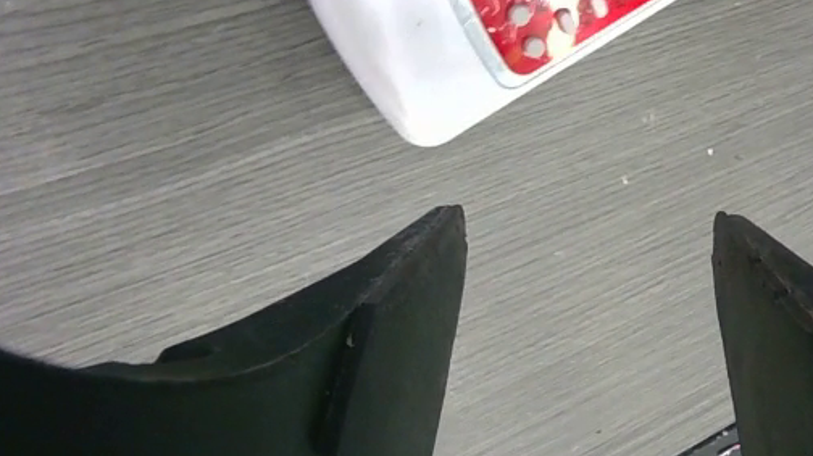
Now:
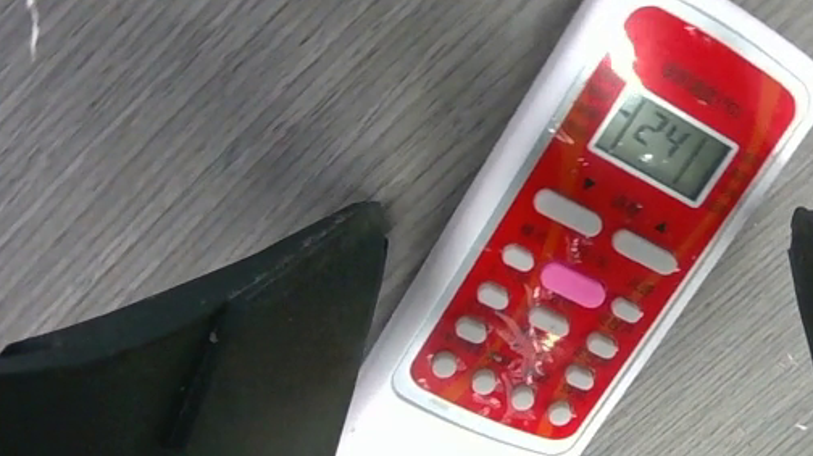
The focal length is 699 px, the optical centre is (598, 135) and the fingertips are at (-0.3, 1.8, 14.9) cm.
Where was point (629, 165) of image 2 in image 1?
out of view
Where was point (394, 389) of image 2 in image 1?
out of view
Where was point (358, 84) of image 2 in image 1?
out of view
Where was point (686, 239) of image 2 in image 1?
out of view
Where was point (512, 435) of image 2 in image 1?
[486, 48]
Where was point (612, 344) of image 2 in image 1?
[606, 7]
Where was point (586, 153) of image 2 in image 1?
out of view
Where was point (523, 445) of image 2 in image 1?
[488, 63]
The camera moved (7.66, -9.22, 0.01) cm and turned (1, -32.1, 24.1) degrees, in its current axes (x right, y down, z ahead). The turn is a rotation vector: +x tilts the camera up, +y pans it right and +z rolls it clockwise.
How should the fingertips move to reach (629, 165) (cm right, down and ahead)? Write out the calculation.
Match in image 1: out of view, so can't triangulate
Estimated depth ≈ 14.1 cm
Right of the camera = (x - centre x) × depth / focal length = (629 - 598) × 14.1 / 699 = 0.6 cm
Down from the camera = (y - centre y) × depth / focal length = (165 - 135) × 14.1 / 699 = 0.6 cm
From the fingertips = (right, down, depth) - fingertips = (0.6, 0.6, 14.1) - (-0.3, 1.8, 14.9) = (0.9, -1.2, -0.8) cm
Between the fingers? maybe
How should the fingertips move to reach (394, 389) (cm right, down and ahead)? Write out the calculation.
Match in image 1: out of view, so can't triangulate
Estimated depth ≈ 14.8 cm
Right of the camera = (x - centre x) × depth / focal length = (394 - 598) × 14.8 / 699 = -4.3 cm
Down from the camera = (y - centre y) × depth / focal length = (389 - 135) × 14.8 / 699 = 5.4 cm
From the fingertips = (right, down, depth) - fingertips = (-4.3, 5.4, 14.8) - (-0.3, 1.8, 14.9) = (-4.0, 3.6, -0.1) cm
Between the fingers? no
